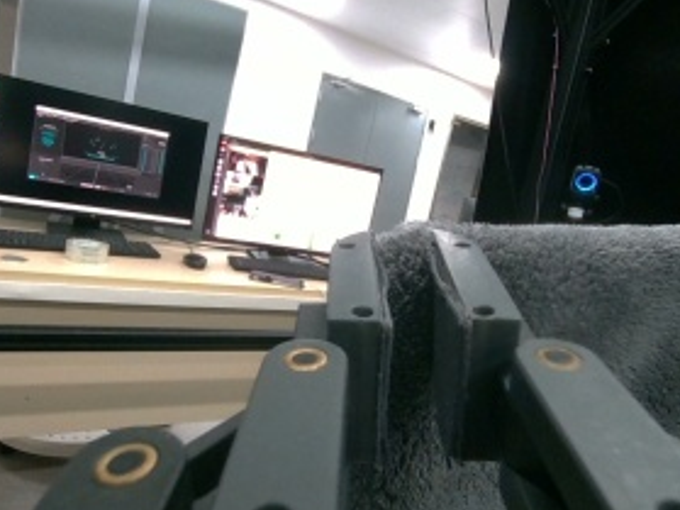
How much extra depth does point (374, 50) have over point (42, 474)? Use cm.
314 cm
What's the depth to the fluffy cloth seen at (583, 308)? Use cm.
15 cm
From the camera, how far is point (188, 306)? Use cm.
139 cm
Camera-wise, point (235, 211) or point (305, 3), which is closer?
point (235, 211)
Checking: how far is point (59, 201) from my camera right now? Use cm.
157 cm
